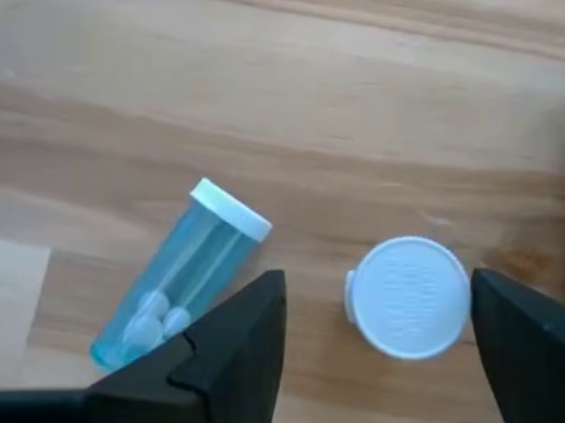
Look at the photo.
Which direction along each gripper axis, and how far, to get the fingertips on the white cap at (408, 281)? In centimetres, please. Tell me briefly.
Should be 0.4 cm to the right, 0.4 cm up and 0.5 cm back.
